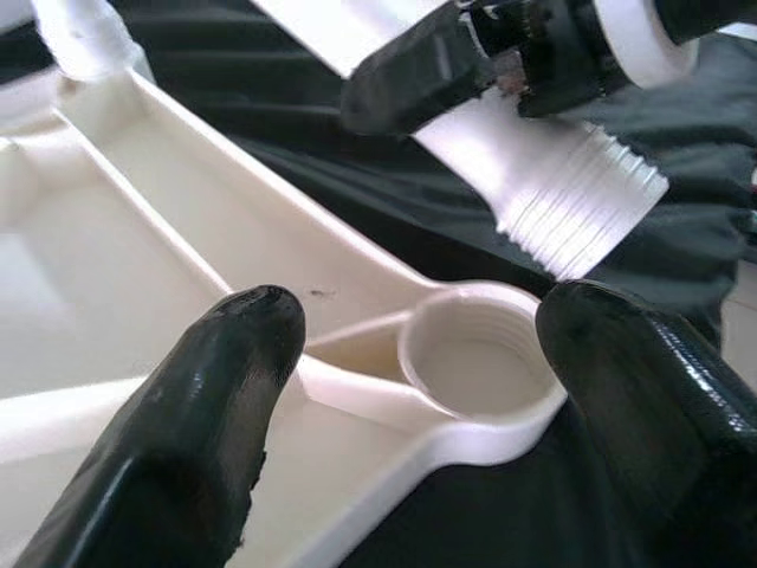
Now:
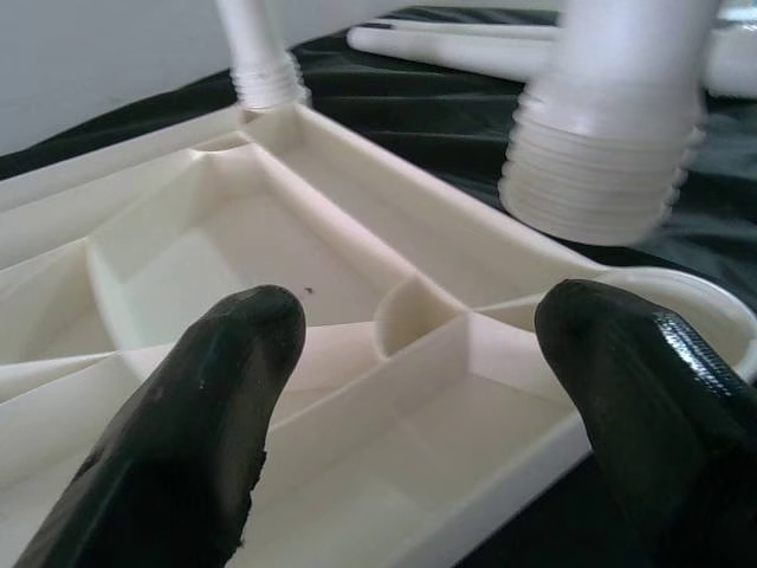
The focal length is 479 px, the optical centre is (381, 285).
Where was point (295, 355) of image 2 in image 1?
on the gripper
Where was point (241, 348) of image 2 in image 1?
on the gripper
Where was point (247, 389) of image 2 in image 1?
on the gripper
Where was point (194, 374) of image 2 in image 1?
on the gripper
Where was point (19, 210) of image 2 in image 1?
out of view
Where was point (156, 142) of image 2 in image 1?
out of view
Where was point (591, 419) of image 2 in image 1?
on the gripper
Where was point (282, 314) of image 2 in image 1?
on the gripper
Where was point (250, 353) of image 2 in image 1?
on the gripper
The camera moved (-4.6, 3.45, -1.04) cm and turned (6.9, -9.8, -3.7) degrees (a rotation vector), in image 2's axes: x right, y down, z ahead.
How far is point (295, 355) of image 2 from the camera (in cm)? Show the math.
In image 1: it moves with the camera, so can't triangulate
Estimated depth ≈ 10.0 cm
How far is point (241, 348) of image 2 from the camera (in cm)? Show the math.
In image 1: it moves with the camera, so can't triangulate
Estimated depth ≈ 7.3 cm
